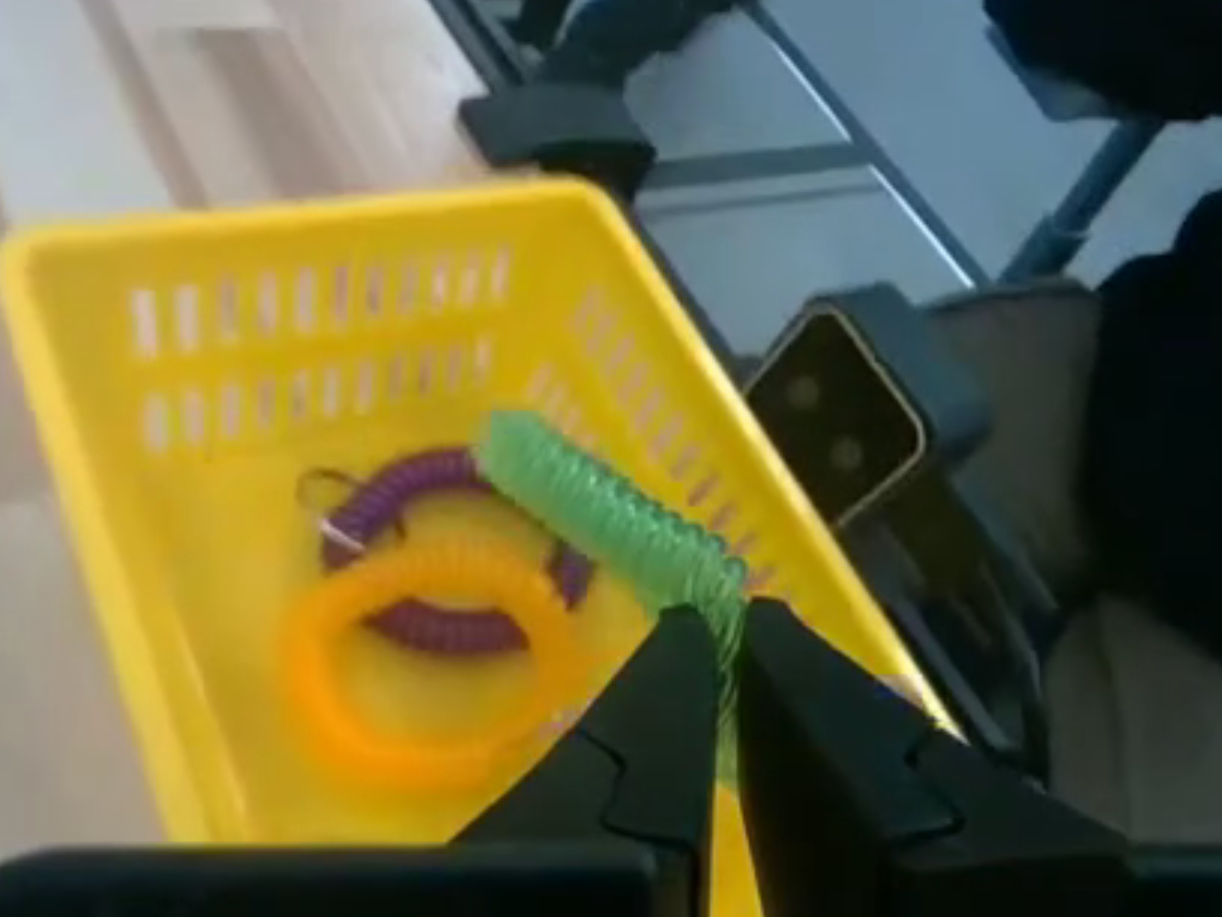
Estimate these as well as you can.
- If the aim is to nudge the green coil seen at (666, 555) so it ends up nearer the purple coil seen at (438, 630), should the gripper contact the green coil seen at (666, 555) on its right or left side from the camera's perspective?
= right
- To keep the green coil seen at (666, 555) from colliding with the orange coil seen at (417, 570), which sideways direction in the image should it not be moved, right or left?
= left
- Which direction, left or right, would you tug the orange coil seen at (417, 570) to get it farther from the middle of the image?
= left
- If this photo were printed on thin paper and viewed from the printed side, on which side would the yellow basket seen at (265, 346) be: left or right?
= left
